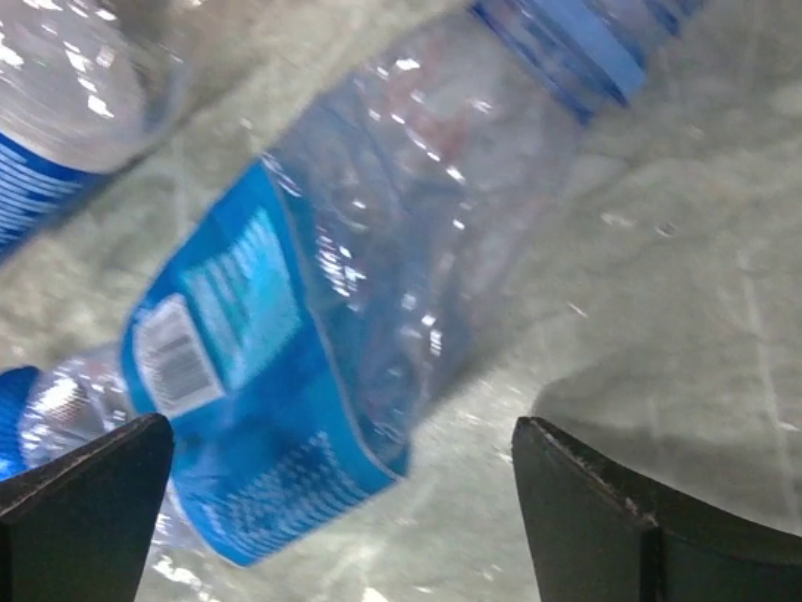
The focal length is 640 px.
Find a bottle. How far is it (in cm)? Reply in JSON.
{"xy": [310, 316], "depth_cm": 13.9}
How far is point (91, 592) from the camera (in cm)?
10.7
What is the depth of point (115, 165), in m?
0.166
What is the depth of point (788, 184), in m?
0.115
